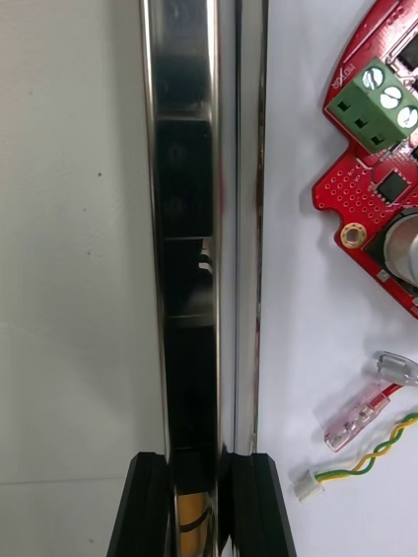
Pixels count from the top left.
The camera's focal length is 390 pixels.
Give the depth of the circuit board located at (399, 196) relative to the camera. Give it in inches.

~3.4in

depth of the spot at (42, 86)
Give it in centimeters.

~8.4cm

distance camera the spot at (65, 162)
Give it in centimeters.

~8.9cm

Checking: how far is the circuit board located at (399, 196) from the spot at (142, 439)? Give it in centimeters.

~9.4cm

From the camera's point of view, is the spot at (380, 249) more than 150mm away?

no

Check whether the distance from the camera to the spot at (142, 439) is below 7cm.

no

